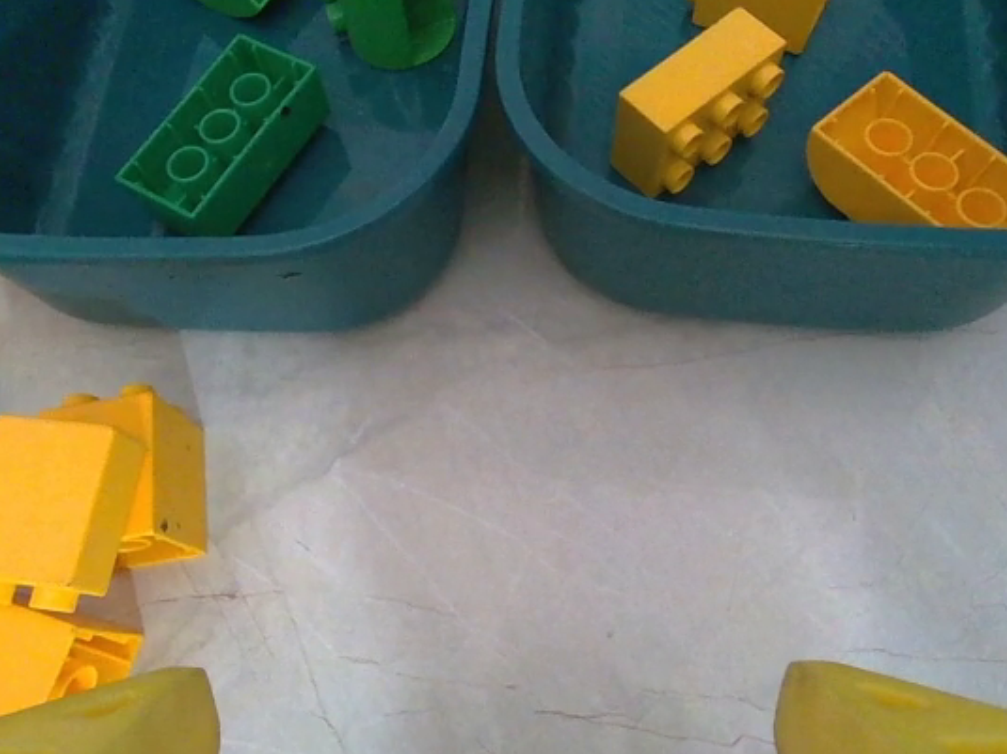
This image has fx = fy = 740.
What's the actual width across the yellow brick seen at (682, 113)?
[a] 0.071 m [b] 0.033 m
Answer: b
